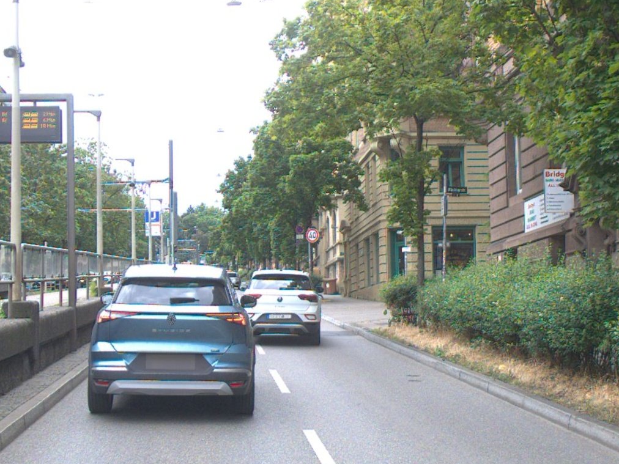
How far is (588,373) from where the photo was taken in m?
11.9

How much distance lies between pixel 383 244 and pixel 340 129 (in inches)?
914

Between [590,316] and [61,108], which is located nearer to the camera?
[590,316]

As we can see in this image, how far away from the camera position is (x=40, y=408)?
9.94 metres

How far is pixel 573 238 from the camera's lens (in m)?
20.5

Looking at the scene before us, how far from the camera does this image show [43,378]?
12377 mm

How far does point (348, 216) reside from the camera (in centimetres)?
5478

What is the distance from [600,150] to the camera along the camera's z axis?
33.4 feet

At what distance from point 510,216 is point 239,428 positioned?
1685cm

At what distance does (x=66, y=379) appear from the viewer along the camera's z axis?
487 inches

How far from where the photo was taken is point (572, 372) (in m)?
12.3

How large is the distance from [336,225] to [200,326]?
52638 millimetres

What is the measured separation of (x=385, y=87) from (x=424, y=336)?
18.8ft

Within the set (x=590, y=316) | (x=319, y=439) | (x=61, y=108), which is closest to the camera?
(x=319, y=439)

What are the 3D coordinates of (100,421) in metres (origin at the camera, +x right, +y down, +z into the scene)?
(-2.11, 1.83, 9.90)

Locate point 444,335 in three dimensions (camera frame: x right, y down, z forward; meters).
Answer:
(2.63, 1.94, 19.28)

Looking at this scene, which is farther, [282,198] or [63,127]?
[282,198]

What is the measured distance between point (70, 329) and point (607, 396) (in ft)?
26.9

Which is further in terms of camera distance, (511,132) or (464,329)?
(511,132)

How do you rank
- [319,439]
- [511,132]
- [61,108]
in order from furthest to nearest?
[511,132], [61,108], [319,439]

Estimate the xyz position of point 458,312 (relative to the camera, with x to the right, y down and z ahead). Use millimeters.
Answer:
(2531, 1295, 16774)

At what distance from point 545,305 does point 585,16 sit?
3.35 metres

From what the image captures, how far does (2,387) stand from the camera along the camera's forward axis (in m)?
10.6
